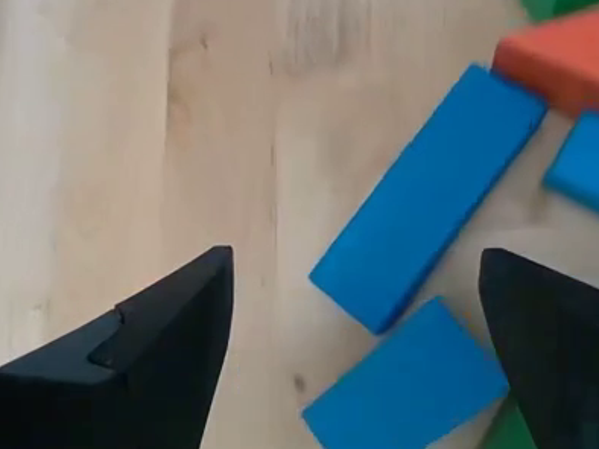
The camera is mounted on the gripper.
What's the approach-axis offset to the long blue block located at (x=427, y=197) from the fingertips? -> 5 cm
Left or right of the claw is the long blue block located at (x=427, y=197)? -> right
